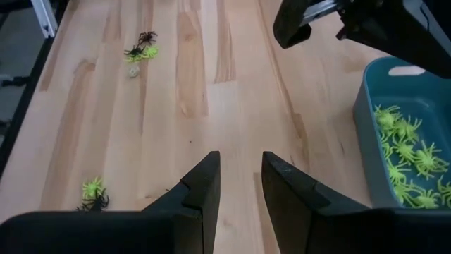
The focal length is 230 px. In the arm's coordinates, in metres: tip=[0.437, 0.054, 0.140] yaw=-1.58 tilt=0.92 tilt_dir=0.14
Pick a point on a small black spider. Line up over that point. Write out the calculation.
Small black spider: at (132, 53)
Going straight down, the gripper lands at: (260, 215)
Offset right in the image ≈ -0.182 m
Offset up in the image ≈ 0.242 m
Image right, in the arm's axes = (cos(yaw), sin(yaw)) = (cos(-1.58), sin(-1.58)) = (-0.009, -1.000)
Image up, in the arm's axes = (-sin(yaw), cos(yaw)) = (1.000, -0.009)
Move = offset right · image right + offset up · image up = -0.182 · (-0.009, -1.000) + 0.242 · (1.000, -0.009) = (0.244, 0.180) m
Target = tip + move = (0.437, 0.054) + (0.244, 0.180) = (0.681, 0.234) m
Distance to move = √(0.244² + 0.180²) = 0.303 m
Lined up to begin with (within 0.02 m)? 0.303 ≥ 0.02, so no
